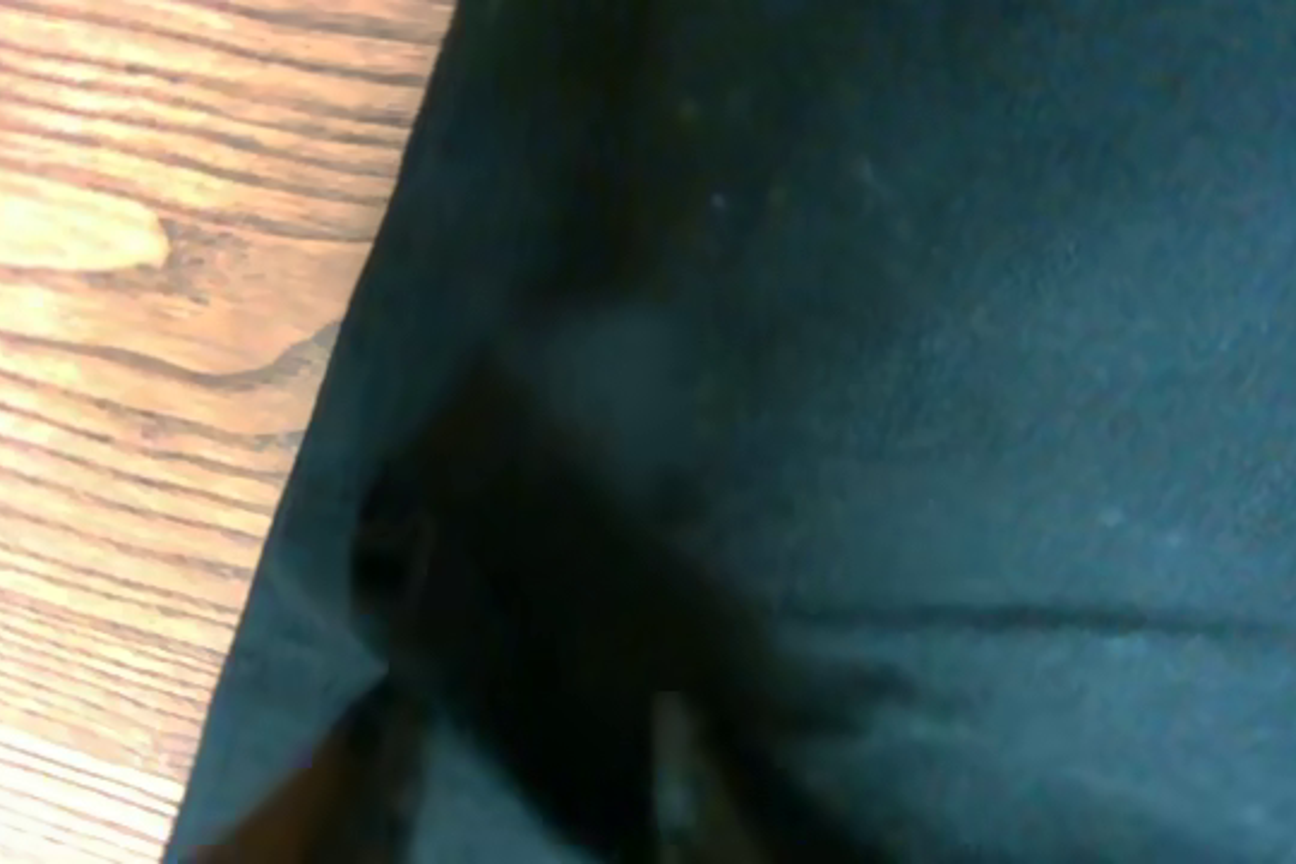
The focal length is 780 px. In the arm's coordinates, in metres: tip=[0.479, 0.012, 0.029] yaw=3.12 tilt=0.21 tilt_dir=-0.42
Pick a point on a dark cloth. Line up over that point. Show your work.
Dark cloth: at (927, 361)
Going straight down, the gripper lands at: (579, 565)
Error right in the picture ~ 0.046 m
Error up in the picture ~ 0.038 m
Picture right, in the arm's axes = (cos(yaw), sin(yaw)) = (cos(3.12), sin(3.12)) = (-1.000, 0.022)
Picture up, in the arm's axes = (-sin(yaw), cos(yaw)) = (-0.022, -1.000)
Move = error right * picture right + error up * picture up = 0.046 * (-1.000, 0.022) + 0.038 * (-0.022, -1.000) = (-0.047, -0.037) m
Target = tip + move = (0.479, 0.012) + (-0.047, -0.037) = (0.432, -0.025) m
Distance to move = sqrt((-0.047)**2 + (-0.037)**2) = 0.060 m
Already lined up (within 0.02 m)? 0.060 >= 0.02, so no
